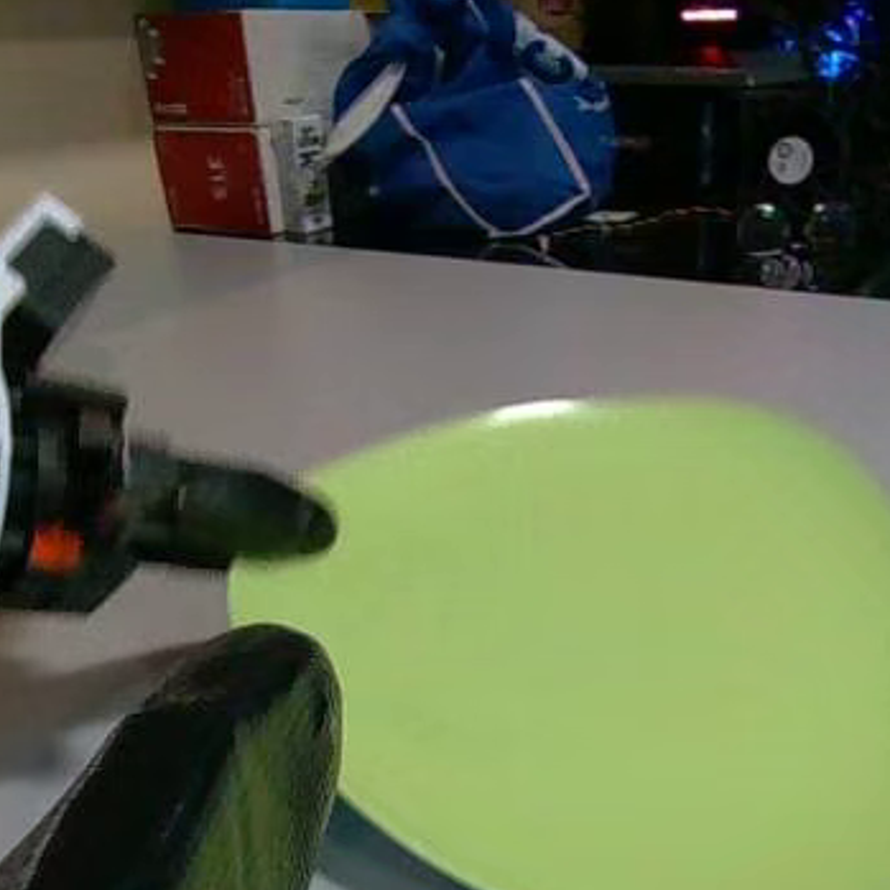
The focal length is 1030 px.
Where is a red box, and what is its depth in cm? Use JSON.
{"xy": [243, 67], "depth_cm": 98.6}
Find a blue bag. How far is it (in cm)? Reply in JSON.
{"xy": [478, 121], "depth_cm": 98.2}
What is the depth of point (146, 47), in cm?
103.5
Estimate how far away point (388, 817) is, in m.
0.247
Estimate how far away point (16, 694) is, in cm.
31.2
